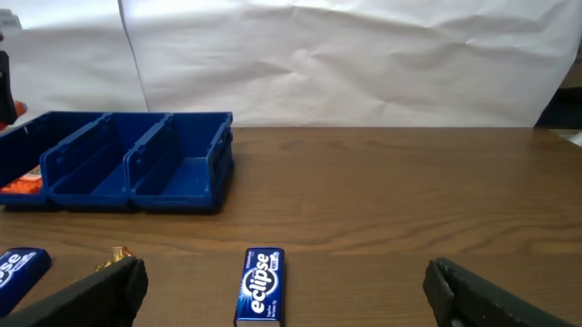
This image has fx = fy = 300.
For someone being photographed and looking back at this camera, is the dark blue mint tin at pixel (x=25, y=262) on their right or left? right
When adding a border on one side to centre the dark blue mint tin at pixel (x=25, y=262), which side gets the border, left or right? left
